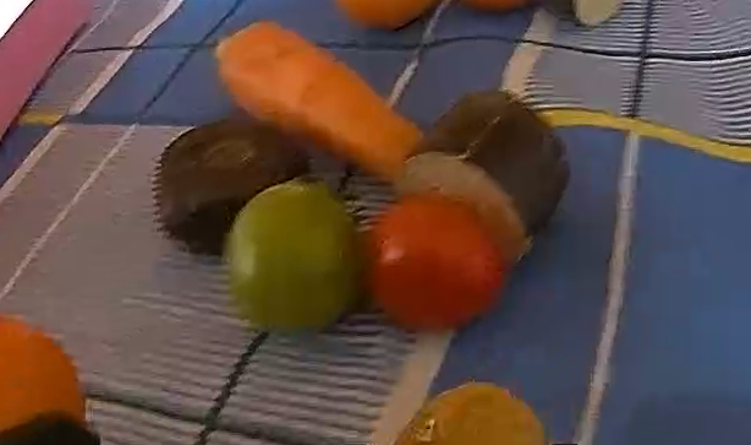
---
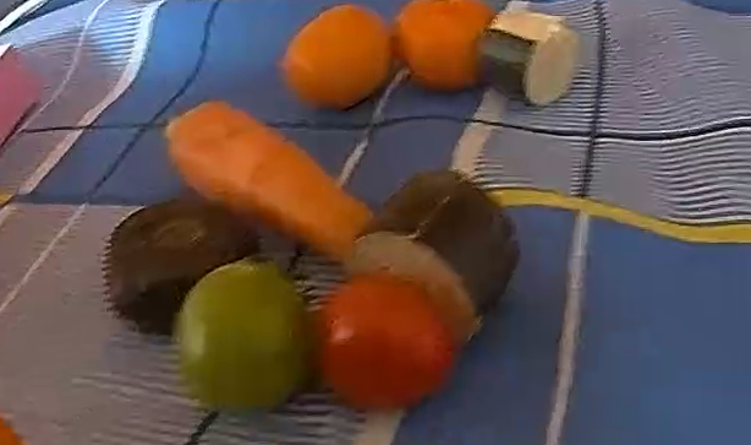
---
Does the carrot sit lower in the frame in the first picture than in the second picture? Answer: no
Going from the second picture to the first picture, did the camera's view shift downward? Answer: yes
